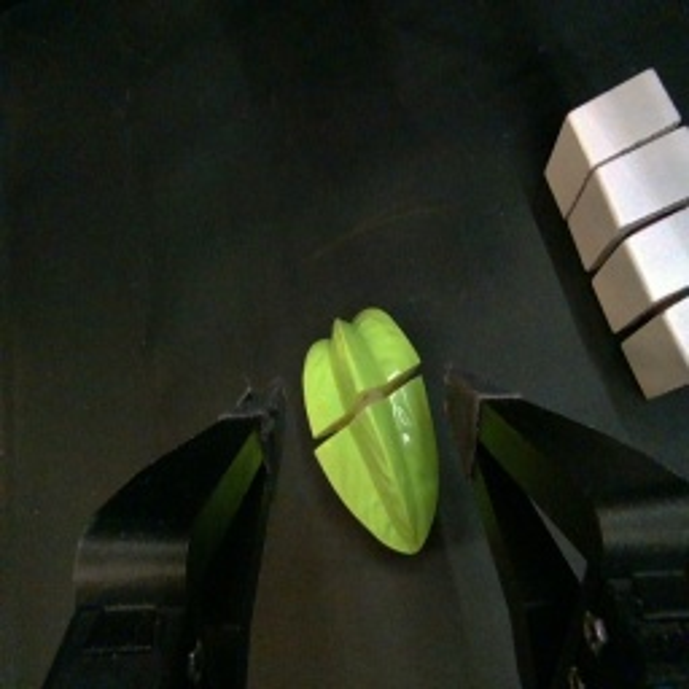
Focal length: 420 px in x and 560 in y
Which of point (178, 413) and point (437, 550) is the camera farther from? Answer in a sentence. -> The more distant is point (178, 413).
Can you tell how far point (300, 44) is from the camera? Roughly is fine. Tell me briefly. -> Roughly 0.24 m.
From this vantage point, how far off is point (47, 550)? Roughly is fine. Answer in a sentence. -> That's 0.20 m.
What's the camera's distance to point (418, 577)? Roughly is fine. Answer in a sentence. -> That's 0.17 m.
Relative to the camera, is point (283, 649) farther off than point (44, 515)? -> no
